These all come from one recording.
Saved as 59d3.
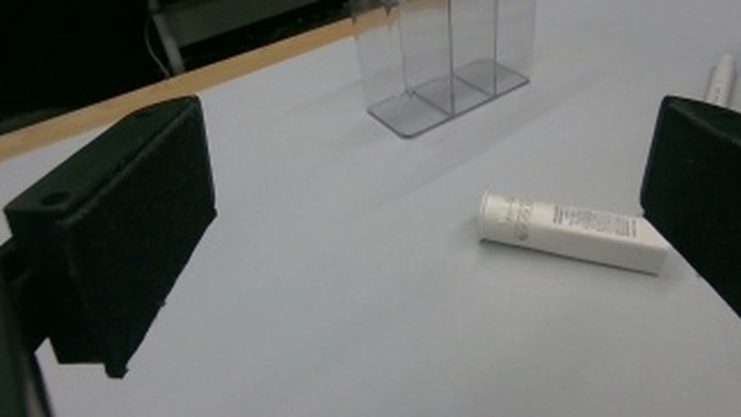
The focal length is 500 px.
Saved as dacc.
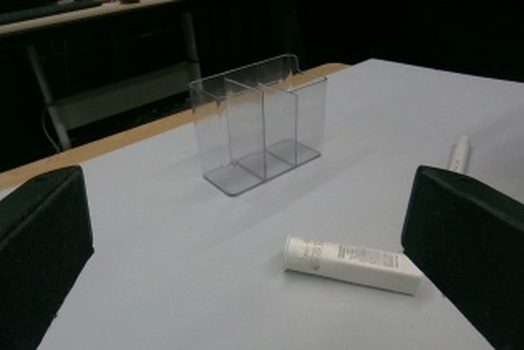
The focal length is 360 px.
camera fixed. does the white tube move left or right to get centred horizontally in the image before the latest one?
left
